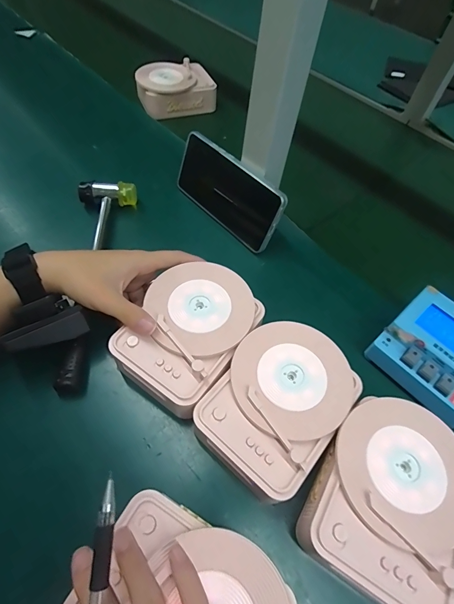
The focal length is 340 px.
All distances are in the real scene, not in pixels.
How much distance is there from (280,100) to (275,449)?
31.6 centimetres

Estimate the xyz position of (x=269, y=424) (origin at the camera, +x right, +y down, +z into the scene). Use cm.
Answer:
(3.3, 9.4, 25.5)

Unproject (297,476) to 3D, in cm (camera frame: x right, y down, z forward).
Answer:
(5.1, 12.8, 24.5)

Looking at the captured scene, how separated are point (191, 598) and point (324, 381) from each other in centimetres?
17.0

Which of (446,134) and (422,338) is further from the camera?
(446,134)

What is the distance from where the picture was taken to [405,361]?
0.319m

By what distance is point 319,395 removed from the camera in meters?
0.274

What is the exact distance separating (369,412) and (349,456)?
40 mm

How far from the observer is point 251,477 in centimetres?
24.8

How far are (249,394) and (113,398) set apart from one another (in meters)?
0.133

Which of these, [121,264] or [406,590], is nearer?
[406,590]

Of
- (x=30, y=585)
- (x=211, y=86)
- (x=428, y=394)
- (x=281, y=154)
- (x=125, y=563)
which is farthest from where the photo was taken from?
(x=211, y=86)

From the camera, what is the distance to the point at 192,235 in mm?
493

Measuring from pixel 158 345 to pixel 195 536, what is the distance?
14.2cm

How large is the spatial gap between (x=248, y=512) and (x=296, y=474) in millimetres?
61

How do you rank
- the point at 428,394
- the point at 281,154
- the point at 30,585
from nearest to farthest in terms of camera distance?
the point at 30,585 → the point at 428,394 → the point at 281,154

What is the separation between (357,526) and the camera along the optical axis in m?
0.231

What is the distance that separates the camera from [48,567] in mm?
256

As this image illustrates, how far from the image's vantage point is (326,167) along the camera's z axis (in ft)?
2.136

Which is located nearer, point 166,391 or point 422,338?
point 166,391

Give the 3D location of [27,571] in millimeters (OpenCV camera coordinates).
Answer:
(-152, 205, 255)

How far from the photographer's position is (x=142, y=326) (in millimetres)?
285

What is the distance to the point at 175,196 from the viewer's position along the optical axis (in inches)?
18.58
